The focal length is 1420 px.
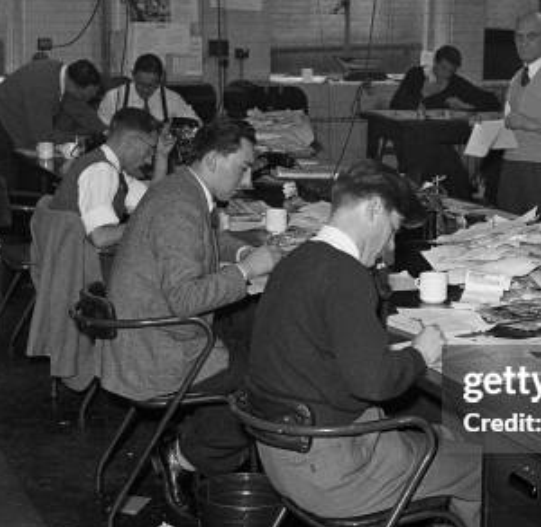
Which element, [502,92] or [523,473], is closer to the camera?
[523,473]

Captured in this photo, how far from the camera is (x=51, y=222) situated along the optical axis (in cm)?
568

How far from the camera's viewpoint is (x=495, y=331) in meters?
4.05

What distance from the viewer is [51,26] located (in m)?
11.3

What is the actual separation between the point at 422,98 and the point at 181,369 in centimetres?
634

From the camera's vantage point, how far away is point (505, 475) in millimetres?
3366

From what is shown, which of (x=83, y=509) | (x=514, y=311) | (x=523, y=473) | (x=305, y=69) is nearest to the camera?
(x=523, y=473)

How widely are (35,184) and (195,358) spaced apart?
165 inches

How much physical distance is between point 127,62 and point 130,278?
22.9 ft

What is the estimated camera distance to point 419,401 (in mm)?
4552

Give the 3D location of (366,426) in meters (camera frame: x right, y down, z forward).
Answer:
(0.23, 0.39, 3.41)

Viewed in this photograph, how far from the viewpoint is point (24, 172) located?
8683mm

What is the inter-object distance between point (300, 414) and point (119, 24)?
8281 mm

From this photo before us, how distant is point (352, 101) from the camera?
12.6 m

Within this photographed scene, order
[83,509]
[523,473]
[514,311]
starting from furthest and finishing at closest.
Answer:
[83,509] > [514,311] > [523,473]

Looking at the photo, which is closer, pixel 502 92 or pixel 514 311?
pixel 514 311

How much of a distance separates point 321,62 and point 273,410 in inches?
386

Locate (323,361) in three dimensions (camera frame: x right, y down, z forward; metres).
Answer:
(0.13, 0.24, 3.54)

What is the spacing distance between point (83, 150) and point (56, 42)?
4.08 metres

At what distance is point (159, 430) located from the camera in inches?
180

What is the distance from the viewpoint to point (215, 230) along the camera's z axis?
514 centimetres

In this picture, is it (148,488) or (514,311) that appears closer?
(514,311)

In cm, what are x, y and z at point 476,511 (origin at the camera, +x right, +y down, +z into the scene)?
(55, 66, 377)
